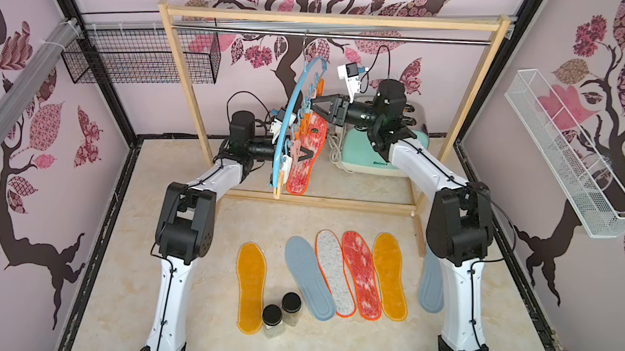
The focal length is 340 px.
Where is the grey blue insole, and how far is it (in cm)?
(299, 252), 95.4 cm
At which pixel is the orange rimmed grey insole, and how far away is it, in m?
(328, 247), 0.956 m
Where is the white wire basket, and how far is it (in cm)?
(578, 178), 78.2 cm
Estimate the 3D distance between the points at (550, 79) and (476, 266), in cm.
57.8
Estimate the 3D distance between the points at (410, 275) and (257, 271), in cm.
40.4
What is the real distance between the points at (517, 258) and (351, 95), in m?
0.699
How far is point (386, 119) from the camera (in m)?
0.767
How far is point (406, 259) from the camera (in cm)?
93.5
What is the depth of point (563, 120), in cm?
82.0
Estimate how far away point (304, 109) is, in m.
0.835
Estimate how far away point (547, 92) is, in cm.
86.4
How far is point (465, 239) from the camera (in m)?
0.599
